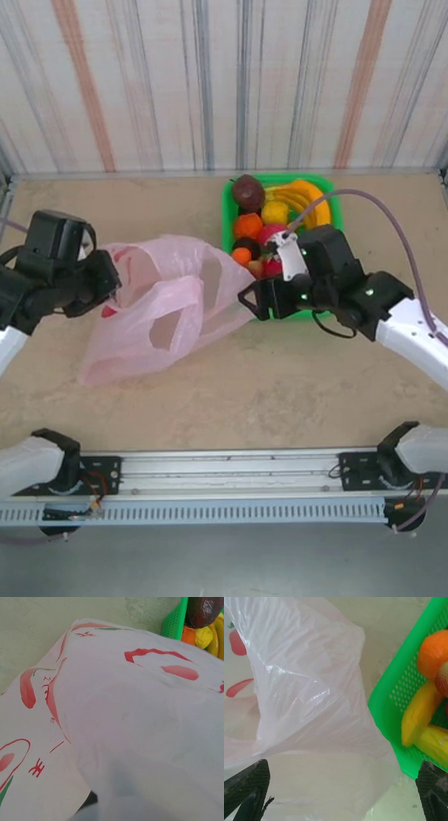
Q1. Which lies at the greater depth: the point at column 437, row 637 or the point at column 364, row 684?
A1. The point at column 364, row 684

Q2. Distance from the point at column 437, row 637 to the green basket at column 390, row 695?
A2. 0.085 metres

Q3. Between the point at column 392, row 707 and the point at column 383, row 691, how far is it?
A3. 0.027 metres

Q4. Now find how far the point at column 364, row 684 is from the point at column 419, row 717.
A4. 0.147 metres

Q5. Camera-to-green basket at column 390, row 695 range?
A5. 0.227 metres

